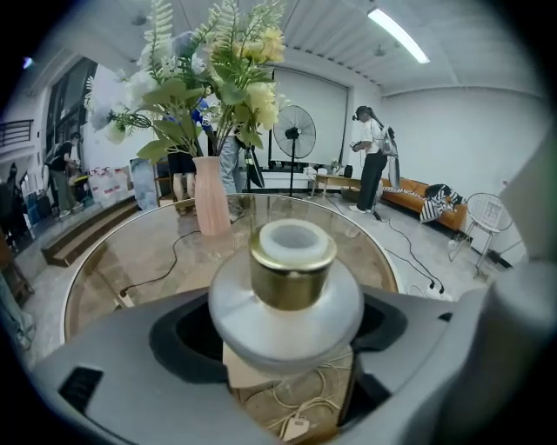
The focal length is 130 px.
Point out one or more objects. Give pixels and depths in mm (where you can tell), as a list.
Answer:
- pink vase (212, 199): 195 mm
- round frosted-white glass container (287, 317)
- gold collar (292, 282)

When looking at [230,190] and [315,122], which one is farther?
[315,122]

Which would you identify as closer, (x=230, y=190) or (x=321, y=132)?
(x=230, y=190)

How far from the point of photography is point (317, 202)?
201.9 centimetres

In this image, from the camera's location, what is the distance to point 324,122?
2.29 m

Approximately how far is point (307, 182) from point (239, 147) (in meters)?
1.67

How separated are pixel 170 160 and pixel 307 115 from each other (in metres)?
1.86

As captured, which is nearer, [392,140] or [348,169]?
[392,140]

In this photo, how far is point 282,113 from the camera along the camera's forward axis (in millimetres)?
1469

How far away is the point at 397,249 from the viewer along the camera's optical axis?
3.046 feet

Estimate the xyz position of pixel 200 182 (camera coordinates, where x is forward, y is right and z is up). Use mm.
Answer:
(178, -121, 60)

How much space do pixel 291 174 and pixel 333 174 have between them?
848 mm

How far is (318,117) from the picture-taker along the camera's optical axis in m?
2.23

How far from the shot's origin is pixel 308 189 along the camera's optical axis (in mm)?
2653

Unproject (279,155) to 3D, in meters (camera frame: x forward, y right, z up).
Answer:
(2.343, -0.003, 1.271)

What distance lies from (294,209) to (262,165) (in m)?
2.26

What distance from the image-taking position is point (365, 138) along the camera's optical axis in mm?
1343

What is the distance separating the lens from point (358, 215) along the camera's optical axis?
1.60m
